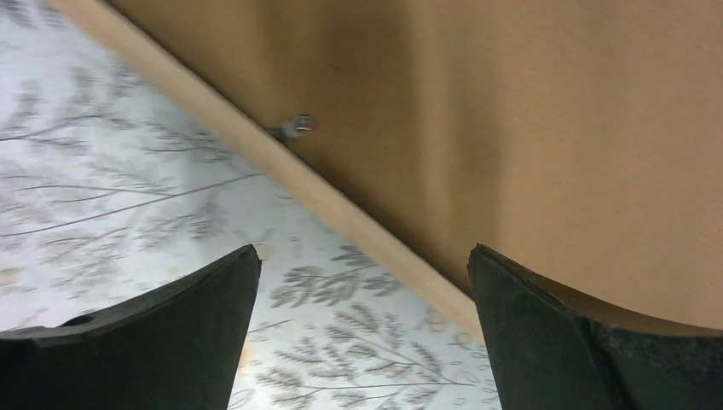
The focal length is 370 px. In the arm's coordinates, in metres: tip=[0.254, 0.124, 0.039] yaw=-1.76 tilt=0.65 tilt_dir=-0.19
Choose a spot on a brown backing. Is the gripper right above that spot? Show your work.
Brown backing: at (516, 136)
Going straight down, the gripper lands at: (363, 235)
Gap right in the picture ≈ 0.073 m
Gap up in the picture ≈ 0.045 m
Picture right, in the arm's axes = (cos(yaw), sin(yaw)) = (cos(-1.76), sin(-1.76)) = (-0.188, -0.982)
Picture up, in the arm's axes = (-sin(yaw), cos(yaw)) = (0.982, -0.188)
Move = gap right × picture right + gap up × picture up = 0.073 × (-0.188, -0.982) + 0.045 × (0.982, -0.188) = (0.030, -0.080) m
New position = tip + move = (0.254, 0.124) + (0.030, -0.080) = (0.284, 0.044) m
Length of the move = √(0.030² + (-0.080)²) = 0.085 m
Lined up (within 0.02 m)? 0.085 ≥ 0.02, so no
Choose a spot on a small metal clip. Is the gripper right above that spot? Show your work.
Small metal clip: at (292, 128)
Going straight down, the gripper lands at: (363, 235)
Gap right in the picture ≈ -0.032 m
Gap up in the picture ≈ 0.050 m
Picture right, in the arm's axes = (cos(yaw), sin(yaw)) = (cos(-1.76), sin(-1.76)) = (-0.188, -0.982)
Picture up, in the arm's axes = (-sin(yaw), cos(yaw)) = (0.982, -0.188)
Move = gap right × picture right + gap up × picture up = -0.032 × (-0.188, -0.982) + 0.050 × (0.982, -0.188) = (0.055, 0.022) m
New position = tip + move = (0.254, 0.124) + (0.055, 0.022) = (0.309, 0.146) m
Length of the move = √(0.055² + 0.022²) = 0.059 m
Lined up (within 0.02 m)? 0.059 ≥ 0.02, so no
